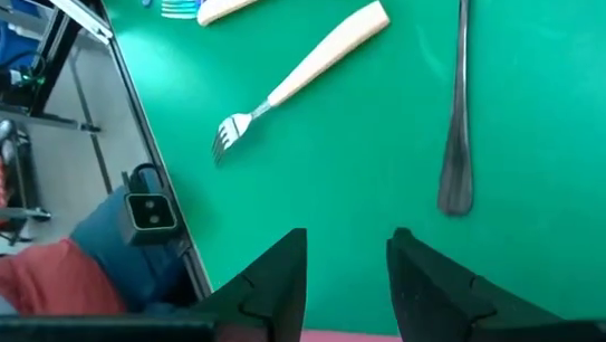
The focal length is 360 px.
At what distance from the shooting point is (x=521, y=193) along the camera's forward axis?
0.629 ft

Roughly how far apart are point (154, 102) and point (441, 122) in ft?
1.15

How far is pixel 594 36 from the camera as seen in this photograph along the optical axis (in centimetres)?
17.9

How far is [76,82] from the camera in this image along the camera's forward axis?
2456 mm

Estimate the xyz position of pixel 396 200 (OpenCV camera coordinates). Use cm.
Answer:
(6.2, 2.0, 23.6)

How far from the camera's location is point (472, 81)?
21.4 cm

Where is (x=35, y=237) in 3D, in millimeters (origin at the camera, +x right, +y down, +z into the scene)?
(-1842, 459, 2494)

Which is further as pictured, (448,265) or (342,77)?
(342,77)

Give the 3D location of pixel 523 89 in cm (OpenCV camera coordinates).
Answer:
(12.2, -4.4, 19.6)

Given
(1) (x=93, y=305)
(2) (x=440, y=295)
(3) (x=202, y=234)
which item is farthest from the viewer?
(1) (x=93, y=305)

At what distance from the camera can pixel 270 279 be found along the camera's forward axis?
71 millimetres

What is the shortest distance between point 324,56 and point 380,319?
189 millimetres

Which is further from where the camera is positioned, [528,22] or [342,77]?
[342,77]

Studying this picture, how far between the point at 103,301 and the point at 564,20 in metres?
0.69

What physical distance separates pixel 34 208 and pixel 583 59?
9.888 ft

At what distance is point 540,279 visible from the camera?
0.18 m

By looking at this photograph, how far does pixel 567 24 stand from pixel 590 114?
0.164 ft

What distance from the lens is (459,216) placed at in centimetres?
21.0

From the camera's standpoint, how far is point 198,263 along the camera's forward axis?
361mm

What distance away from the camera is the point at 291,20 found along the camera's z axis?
312mm

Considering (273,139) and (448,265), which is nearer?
(448,265)

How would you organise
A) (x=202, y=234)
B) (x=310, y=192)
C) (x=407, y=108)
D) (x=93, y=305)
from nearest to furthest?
(x=407, y=108), (x=310, y=192), (x=202, y=234), (x=93, y=305)

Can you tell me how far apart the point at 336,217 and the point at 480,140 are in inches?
4.33
